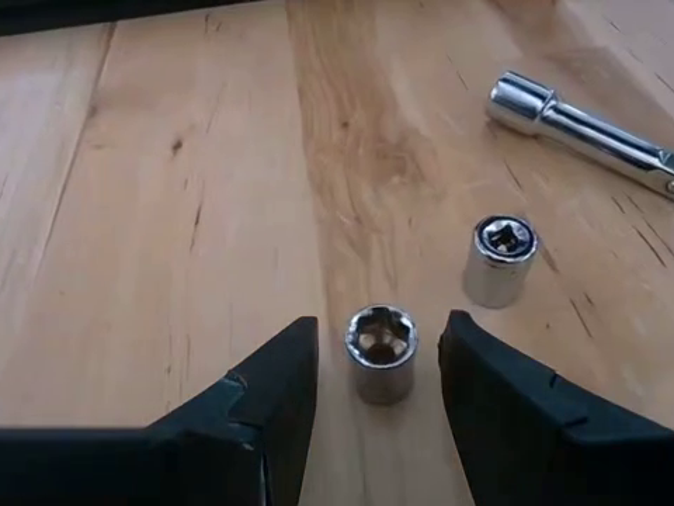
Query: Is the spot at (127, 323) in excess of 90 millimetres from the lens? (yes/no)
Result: yes
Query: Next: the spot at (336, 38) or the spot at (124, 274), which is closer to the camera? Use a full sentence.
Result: Comparing the spot at (336, 38) with the spot at (124, 274), the nearer to the camera is the spot at (124, 274).
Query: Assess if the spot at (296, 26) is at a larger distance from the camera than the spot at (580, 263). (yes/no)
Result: yes
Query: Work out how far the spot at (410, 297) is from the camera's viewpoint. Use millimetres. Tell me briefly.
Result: The spot at (410, 297) is at a depth of 120 millimetres.
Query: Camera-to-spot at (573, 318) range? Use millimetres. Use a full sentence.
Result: The distance between the lens and the spot at (573, 318) is 112 millimetres.
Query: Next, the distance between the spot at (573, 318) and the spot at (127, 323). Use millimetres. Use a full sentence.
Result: The actual distance between the spot at (573, 318) and the spot at (127, 323) is close to 116 millimetres.
